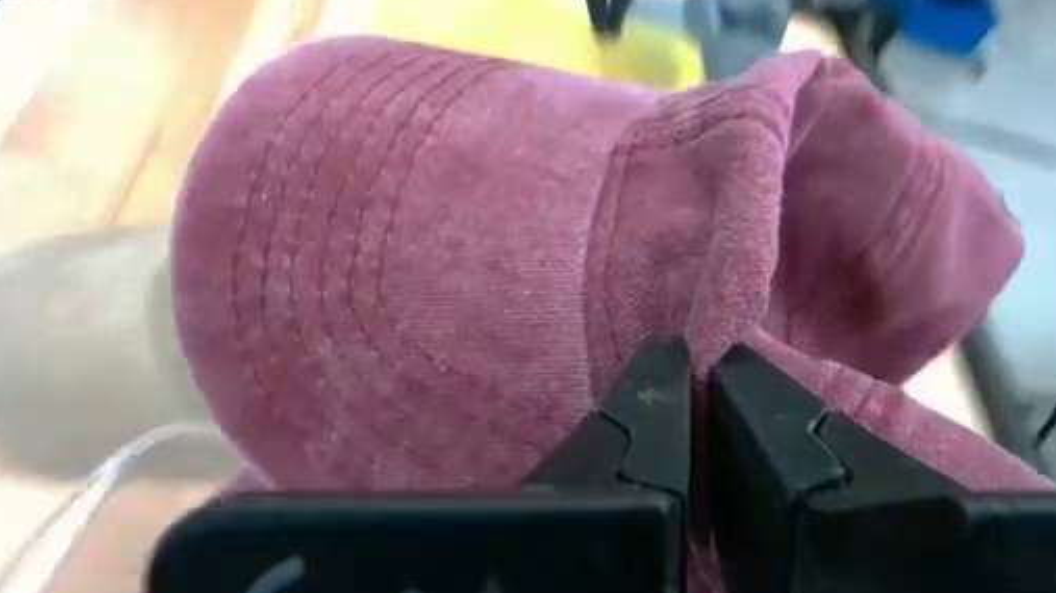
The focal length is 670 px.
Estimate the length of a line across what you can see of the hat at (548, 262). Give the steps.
True size ~ 17.2 cm
Edge pixels: (173, 263), (1017, 261)
Apparent size = sqrt((1017 - 173)**2 + (263 - 261)**2) = 844 px
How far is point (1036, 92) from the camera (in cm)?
256.9
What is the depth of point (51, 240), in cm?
33.5
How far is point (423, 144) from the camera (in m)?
0.121
